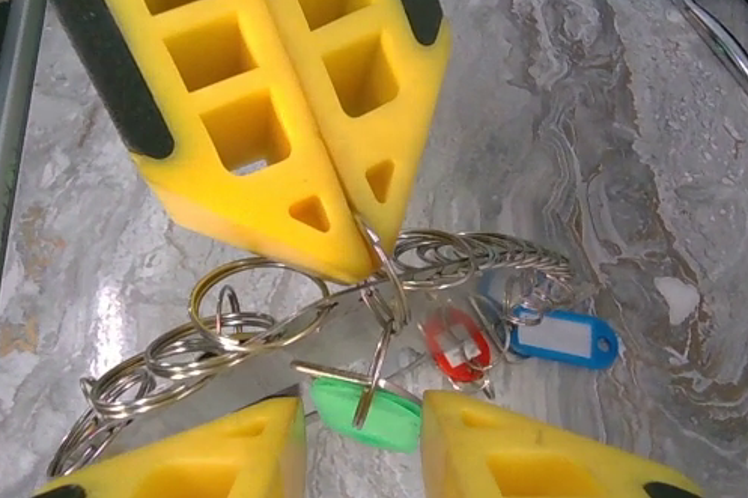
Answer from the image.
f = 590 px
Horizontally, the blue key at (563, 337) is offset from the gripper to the right.
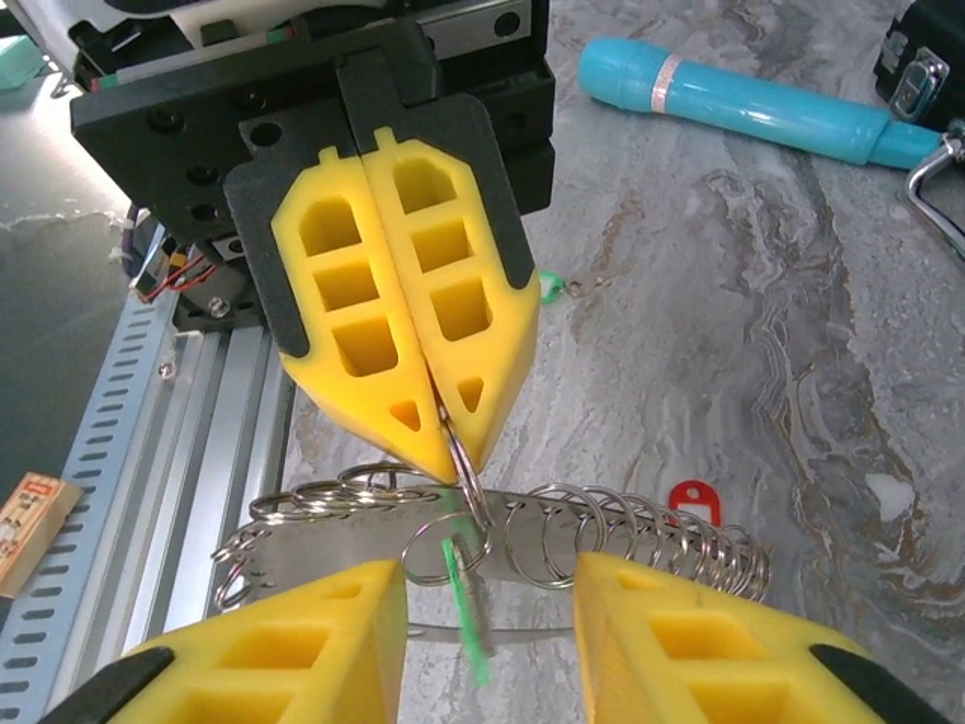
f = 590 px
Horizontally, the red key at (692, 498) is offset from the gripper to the right.
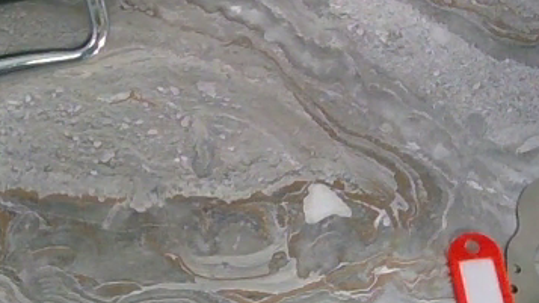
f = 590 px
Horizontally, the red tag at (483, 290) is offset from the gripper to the right.
